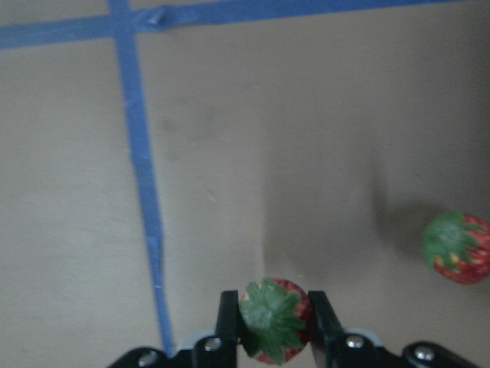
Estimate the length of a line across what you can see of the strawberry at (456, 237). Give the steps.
Physical size ≈ 3.1 cm
Edges: (456, 211), (456, 281)
Size in the image = 281 - 211 = 70 px
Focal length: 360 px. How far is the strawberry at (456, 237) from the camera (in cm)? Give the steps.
Distance from the camera = focal length × physical size / size in the image = 360 × 3.1 / 70 = 15.9 cm
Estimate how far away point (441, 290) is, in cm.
18.1
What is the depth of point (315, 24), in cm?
16.1
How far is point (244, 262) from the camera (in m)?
0.182
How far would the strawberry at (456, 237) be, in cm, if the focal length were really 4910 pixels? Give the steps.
Distance from the camera = focal length × physical size / size in the image = 4910 × 3.1 / 70 = 217.4 cm
